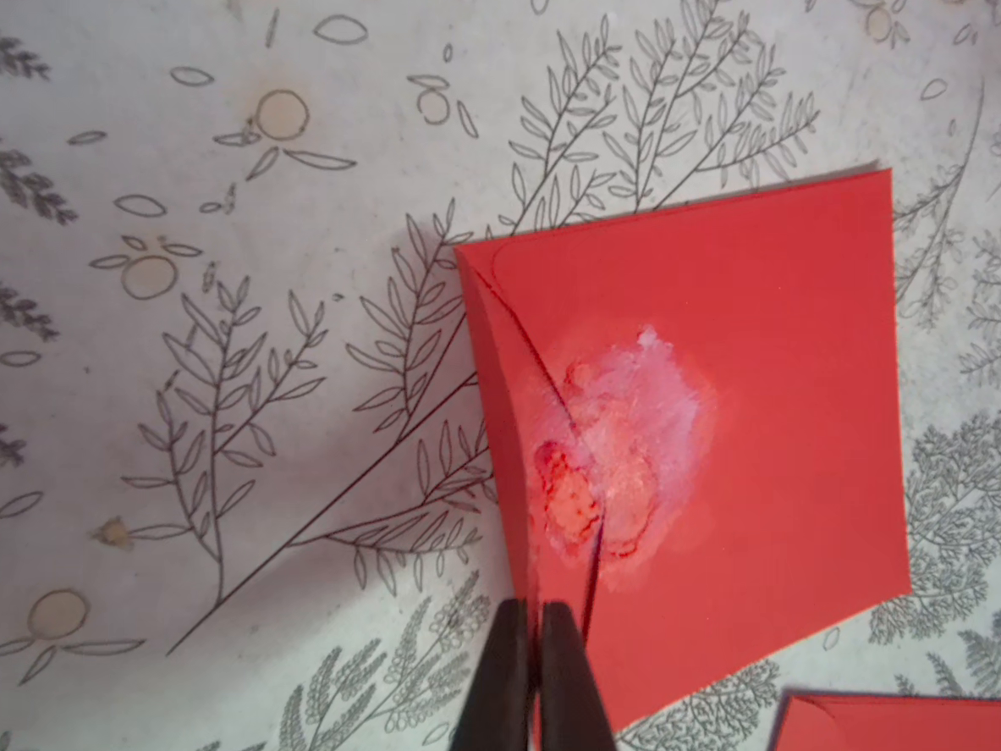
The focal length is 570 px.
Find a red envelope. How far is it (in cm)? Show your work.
Location: (685, 341)
Endpoints: (672, 210), (750, 662)
Size in pixels = sqrt((750 - 672)^2 + (662 - 210)^2) = 459 px
Physical size: about 10.6 cm
Distance = focal length * physical size / size in pixels = 570 * 10.6 / 459 = 13.2 cm
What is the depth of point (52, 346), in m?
0.090
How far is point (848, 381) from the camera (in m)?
0.141
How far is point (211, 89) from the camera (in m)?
0.092
